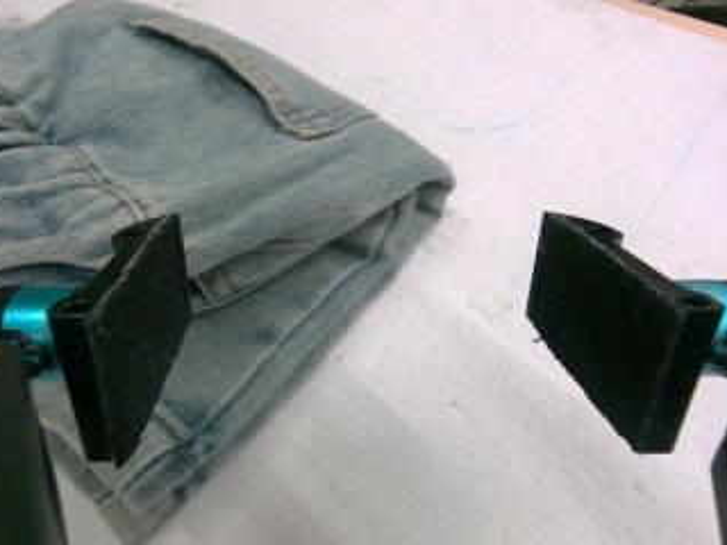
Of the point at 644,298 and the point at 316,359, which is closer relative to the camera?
the point at 644,298

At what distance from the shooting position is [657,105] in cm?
27.5

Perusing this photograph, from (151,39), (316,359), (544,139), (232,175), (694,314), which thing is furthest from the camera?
(544,139)

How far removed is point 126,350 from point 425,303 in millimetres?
120

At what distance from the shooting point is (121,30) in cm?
18.3

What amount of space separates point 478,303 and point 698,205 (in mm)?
119

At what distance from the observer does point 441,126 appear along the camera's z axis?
0.248 metres

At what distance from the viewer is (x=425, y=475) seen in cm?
14.1

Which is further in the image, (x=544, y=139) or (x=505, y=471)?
(x=544, y=139)

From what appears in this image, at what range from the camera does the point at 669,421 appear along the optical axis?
82 mm

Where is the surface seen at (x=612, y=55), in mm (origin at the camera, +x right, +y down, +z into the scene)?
(148, -130, 308)

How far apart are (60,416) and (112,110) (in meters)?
0.098

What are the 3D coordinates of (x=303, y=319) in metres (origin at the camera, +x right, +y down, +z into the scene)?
(-0.019, 0.014, 0.150)

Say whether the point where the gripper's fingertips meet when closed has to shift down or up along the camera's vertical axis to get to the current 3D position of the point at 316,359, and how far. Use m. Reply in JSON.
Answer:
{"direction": "down", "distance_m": 0.022}

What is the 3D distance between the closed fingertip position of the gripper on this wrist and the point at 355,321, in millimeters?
60

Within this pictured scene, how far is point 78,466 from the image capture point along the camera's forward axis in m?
0.121

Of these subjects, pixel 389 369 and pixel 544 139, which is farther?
pixel 544 139

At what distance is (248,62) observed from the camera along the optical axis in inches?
6.94

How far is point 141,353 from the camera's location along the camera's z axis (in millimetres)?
81

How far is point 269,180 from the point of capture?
5.56 inches

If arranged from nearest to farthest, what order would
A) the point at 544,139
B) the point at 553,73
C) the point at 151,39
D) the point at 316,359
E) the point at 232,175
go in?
1. the point at 232,175
2. the point at 316,359
3. the point at 151,39
4. the point at 544,139
5. the point at 553,73

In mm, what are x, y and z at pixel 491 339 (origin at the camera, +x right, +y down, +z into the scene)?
(43, 23, 172)

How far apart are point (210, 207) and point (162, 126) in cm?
5.5

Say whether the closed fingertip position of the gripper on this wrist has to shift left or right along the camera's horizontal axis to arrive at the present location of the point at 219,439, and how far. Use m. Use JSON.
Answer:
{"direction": "left", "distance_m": 0.036}

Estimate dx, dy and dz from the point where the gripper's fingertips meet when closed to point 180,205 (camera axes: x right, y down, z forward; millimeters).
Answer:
(-45, -23, 9)

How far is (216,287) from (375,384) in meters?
0.058

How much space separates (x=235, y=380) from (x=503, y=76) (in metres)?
0.233
